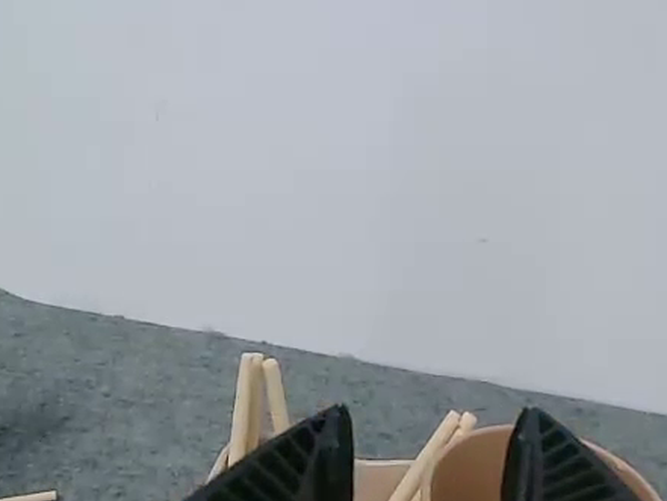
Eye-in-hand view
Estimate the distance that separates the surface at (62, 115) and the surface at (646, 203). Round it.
0.45 m
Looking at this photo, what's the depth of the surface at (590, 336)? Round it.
0.56 m
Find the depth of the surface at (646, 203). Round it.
0.51 m
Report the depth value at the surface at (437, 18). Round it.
0.48 m
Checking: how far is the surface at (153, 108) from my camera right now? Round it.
0.54 m
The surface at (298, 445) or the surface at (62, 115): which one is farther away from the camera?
the surface at (62, 115)
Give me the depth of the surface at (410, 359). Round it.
0.59 m
